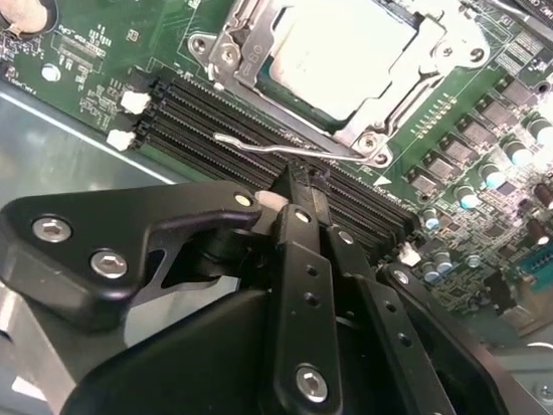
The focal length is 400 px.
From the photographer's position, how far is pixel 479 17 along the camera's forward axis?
14.6 centimetres

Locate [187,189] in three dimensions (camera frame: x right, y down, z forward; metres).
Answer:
(-0.023, -0.005, 0.102)

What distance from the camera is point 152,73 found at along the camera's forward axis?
160mm

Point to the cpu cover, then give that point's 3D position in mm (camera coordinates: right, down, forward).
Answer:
[244,46], at (-12, -62, 154)

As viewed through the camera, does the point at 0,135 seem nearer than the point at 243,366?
No

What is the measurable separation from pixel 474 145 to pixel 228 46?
0.369ft

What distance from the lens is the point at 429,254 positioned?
217 millimetres

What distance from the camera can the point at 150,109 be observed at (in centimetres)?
16.6

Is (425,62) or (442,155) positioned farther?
(442,155)

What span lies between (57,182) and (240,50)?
0.093 m

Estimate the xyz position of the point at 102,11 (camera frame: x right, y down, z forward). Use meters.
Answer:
(-0.069, -0.078, 0.157)

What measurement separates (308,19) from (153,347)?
126mm

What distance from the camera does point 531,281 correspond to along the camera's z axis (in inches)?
8.34

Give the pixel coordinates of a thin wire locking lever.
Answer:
(289, 149)

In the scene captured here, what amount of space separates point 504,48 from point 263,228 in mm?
119

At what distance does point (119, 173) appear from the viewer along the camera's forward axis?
18.2cm

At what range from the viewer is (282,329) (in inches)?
2.79

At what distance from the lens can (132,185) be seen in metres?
0.183
